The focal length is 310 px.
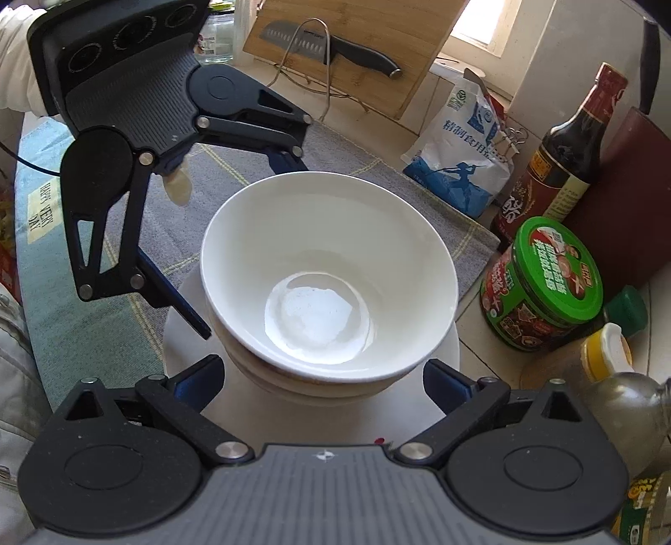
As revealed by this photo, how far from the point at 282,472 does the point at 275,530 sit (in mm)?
14

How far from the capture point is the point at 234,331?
0.10 meters

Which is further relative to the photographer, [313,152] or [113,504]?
[313,152]

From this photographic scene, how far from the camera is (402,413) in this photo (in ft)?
0.58

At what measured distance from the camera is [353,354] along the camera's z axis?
12.8cm

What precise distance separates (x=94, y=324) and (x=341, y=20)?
47.8 cm

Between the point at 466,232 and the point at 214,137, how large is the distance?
26.2cm

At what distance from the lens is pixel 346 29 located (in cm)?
32.7

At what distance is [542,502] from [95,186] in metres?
0.18

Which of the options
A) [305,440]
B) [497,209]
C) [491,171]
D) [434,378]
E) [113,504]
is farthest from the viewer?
[497,209]

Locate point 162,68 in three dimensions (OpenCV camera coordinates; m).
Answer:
(-0.089, -0.121, 0.123)

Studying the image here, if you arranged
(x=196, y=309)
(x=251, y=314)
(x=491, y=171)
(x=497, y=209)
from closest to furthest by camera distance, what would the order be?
1. (x=251, y=314)
2. (x=196, y=309)
3. (x=491, y=171)
4. (x=497, y=209)

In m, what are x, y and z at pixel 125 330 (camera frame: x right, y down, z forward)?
(-0.145, 0.032, 0.194)

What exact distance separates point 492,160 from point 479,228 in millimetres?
83

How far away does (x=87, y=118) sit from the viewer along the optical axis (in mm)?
105

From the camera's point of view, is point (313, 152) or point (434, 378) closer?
point (434, 378)

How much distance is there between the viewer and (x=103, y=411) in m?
0.06

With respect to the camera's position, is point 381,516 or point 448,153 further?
point 448,153

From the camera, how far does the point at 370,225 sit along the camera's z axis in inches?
5.94

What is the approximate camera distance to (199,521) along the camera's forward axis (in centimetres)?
3.4

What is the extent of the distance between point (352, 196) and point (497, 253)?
22.2 centimetres

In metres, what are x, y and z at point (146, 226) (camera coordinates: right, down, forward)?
(-0.163, -0.057, 0.250)

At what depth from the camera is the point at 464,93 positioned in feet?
0.97
